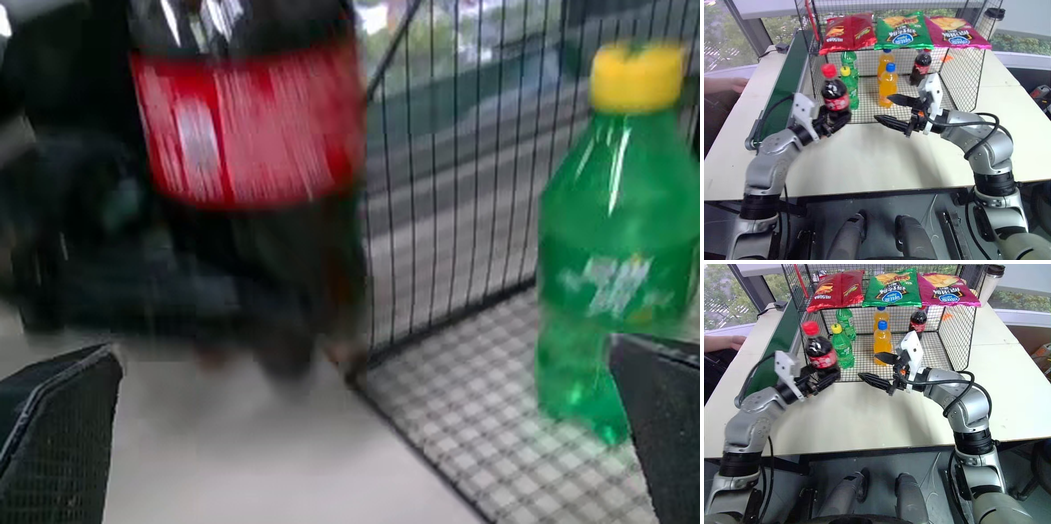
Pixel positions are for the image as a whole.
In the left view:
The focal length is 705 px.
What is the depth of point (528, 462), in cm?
29.6
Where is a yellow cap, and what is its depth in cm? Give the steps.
Position in the image: (636, 79)
Opposite edges: (590, 76), (683, 76)
Size in the image = 683 − 590 = 93 px
Actual size ≈ 3.1 cm
Distance = focal length × actual size ÷ size in the image = 705 × 3.1 ÷ 93 = 23.5 cm
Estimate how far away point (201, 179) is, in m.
0.194
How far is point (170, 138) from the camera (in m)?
0.192
